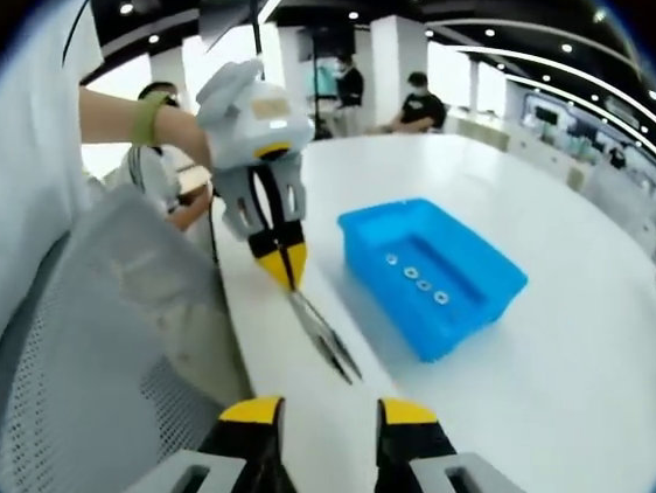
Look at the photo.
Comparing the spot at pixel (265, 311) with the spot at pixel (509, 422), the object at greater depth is the spot at pixel (265, 311).
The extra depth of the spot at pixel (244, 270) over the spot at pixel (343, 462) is 164mm.
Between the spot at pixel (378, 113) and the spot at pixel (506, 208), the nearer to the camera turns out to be the spot at pixel (506, 208).
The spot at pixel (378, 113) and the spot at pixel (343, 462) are 4069mm apart.
